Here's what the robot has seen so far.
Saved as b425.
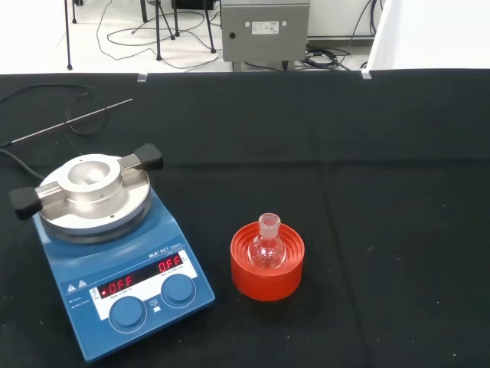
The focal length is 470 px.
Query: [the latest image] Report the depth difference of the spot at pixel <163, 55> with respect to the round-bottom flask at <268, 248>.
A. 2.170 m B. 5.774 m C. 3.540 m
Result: A
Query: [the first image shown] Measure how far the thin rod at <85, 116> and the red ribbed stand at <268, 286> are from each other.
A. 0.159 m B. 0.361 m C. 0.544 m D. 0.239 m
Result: C
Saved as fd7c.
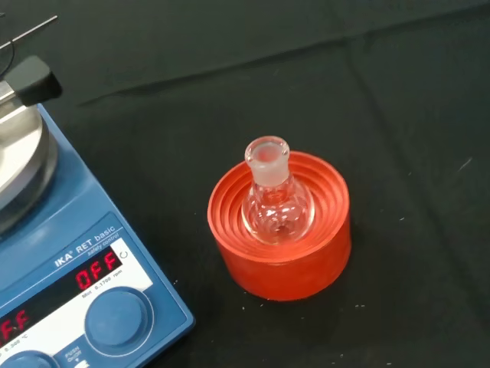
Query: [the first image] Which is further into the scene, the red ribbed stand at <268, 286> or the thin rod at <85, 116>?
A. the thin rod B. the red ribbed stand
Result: A
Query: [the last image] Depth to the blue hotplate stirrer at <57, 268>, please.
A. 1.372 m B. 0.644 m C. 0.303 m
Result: C
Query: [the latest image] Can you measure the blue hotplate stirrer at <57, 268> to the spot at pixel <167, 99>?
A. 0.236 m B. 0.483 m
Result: A
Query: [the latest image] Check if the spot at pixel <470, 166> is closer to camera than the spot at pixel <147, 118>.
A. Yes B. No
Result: A
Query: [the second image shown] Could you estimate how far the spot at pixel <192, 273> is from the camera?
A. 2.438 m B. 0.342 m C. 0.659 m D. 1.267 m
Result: B
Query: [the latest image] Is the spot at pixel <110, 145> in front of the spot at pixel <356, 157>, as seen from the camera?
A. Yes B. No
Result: B
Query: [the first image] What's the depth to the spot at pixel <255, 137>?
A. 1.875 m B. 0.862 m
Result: B
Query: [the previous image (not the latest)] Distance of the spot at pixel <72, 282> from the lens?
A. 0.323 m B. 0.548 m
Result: B
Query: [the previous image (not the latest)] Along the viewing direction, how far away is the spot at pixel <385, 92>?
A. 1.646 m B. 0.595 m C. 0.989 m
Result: C
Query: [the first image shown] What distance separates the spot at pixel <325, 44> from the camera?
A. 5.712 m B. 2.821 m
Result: B
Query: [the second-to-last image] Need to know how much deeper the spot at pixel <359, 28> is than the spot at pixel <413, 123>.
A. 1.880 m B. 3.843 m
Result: A
